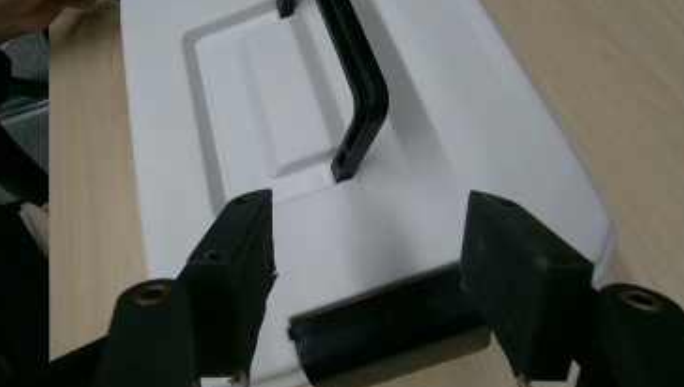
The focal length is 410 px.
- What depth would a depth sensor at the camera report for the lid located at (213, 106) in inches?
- approx. 7.6 inches
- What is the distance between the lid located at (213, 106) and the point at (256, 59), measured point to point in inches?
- approx. 1.2 inches
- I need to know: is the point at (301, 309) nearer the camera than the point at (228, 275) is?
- nope
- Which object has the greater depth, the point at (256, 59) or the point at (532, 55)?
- the point at (532, 55)
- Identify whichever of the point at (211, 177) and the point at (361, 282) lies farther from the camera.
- the point at (211, 177)
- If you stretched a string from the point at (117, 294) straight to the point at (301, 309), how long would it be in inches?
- approx. 9.2 inches
